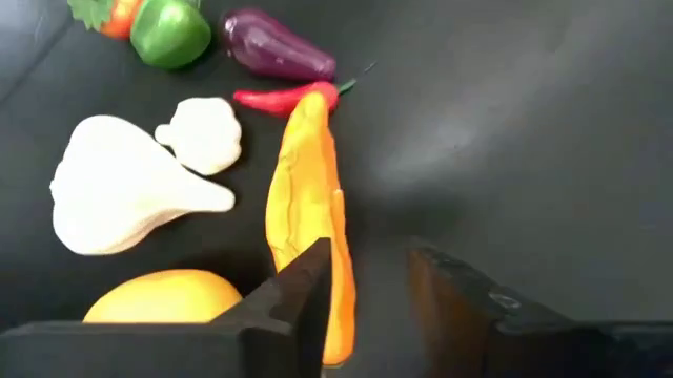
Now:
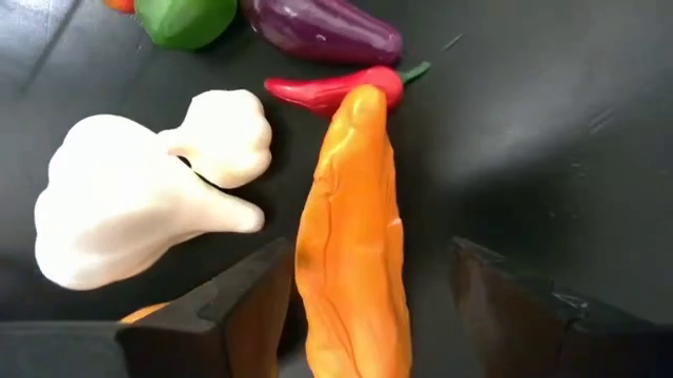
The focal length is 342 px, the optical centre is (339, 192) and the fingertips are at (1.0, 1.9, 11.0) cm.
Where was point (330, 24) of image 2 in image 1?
[285, 52]
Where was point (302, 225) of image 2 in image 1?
[271, 191]
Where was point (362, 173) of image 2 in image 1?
[313, 152]
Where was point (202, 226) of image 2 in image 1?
[185, 206]
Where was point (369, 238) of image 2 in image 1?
[320, 199]
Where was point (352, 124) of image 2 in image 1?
[305, 118]
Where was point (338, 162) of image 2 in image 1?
[296, 143]
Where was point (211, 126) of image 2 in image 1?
[195, 124]
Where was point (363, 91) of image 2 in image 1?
[312, 95]
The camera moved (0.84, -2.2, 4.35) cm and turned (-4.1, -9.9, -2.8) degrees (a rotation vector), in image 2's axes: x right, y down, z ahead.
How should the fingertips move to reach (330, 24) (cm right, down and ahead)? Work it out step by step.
Match in image 1: (285, 52)
Lens distortion: small
Corrected for the turn = (285, 52) rotated by (4.1, 9.9, 2.8) degrees = (351, 23)
Disparity in x = 351 - 330 = 21 px
Pixels from centre = 351 - 339 = 12 px
Depth = (focal length · move right - pixels from centre · move ahead) / disparity = (342 · 0.84 - 12 · 4.35) / 21 = (287.28 - 52.2) / 21 = 235.08 / 21 = 11.2 cm
Right of the camera = (x - centre x) · depth / focal length = (330 - 339) · 11.2 / 342 = -0.3 cm
Down from the camera = (y - centre y) · depth / focal length = (24 - 192) · 11.2 / 342 = -5.5 cm
Offset = (right, down, depth) - fingertips = (-0.3, -5.5, 11.2) - (1.0, 1.9, 11.0) = (-1.3, -7.4, 0.2) cm
If I closed now, would that point be between the fingertips? no
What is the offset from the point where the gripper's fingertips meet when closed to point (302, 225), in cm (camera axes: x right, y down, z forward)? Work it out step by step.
Match in image 1: (271, 191)
Lens distortion: small
Corrected for the turn = (271, 191) rotated by (4.1, 9.9, 2.8) degrees = (332, 165)
Disparity in y = 165 - 225 = -60 px
Pixels from centre = 165 - 192 = -27 px
Depth = (focal length · move down - pixels from centre · move ahead) / disparity = (342 · (-2.2) - (-27) · 4.35) / (-60) = (-752.4 - (-117.45)) / (-60) = -634.95 / (-60) = 10.6 cm
Right of the camera = (x - centre x) · depth / focal length = (302 - 339) · 10.6 / 342 = -1.1 cm
Down from the camera = (y - centre y) · depth / focal length = (225 - 192) · 10.6 / 342 = 1.0 cm
Offset = (right, down, depth) - fingertips = (-1.1, 1.0, 10.6) - (1.0, 1.9, 11.0) = (-2.1, -0.9, -0.4) cm
If I closed now, would that point be between the fingertips? maybe
